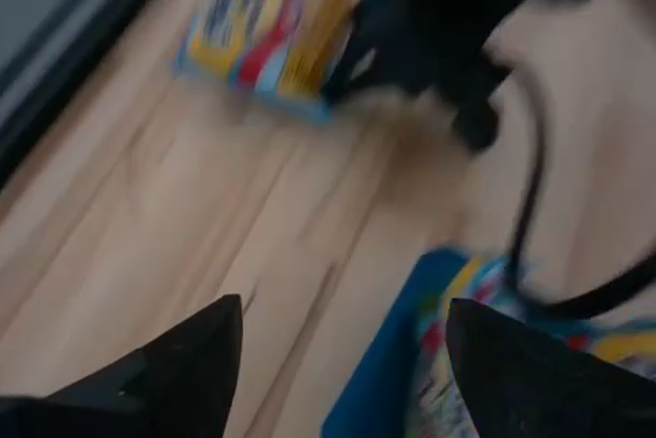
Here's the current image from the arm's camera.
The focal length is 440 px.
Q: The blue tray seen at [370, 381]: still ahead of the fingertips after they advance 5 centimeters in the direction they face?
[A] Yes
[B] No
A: [A] Yes
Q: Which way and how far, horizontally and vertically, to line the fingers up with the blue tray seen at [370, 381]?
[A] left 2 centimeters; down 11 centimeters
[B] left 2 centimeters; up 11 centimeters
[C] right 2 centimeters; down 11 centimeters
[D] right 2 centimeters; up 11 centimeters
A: [C] right 2 centimeters; down 11 centimeters
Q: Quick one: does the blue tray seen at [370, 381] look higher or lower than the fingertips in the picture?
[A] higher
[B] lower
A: [B] lower
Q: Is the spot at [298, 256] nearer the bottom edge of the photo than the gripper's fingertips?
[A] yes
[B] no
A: [B] no
